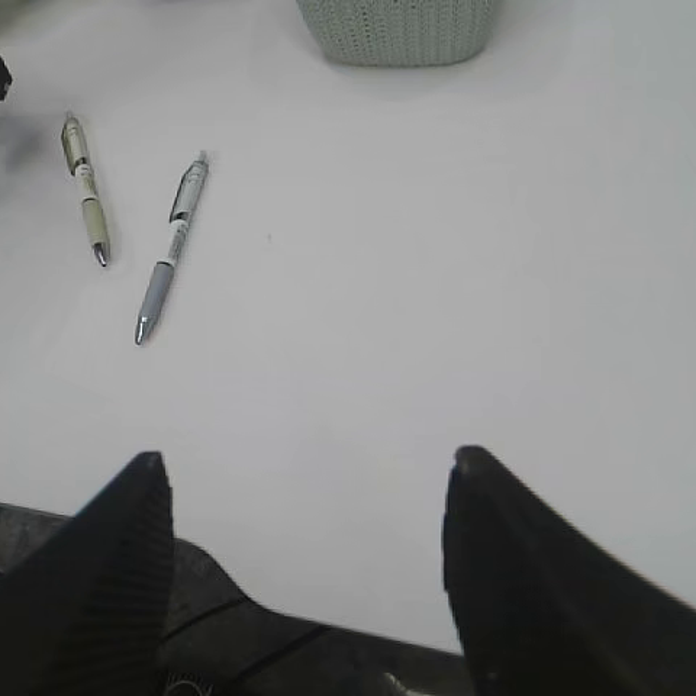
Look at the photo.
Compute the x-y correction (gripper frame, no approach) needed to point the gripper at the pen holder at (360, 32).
To line the gripper up with the pen holder at (360, 32) in its own frame, it should move 0.046 metres to the right and 0.051 metres up.
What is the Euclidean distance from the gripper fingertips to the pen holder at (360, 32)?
The fingertips are 0.421 metres from the pen holder at (360, 32).
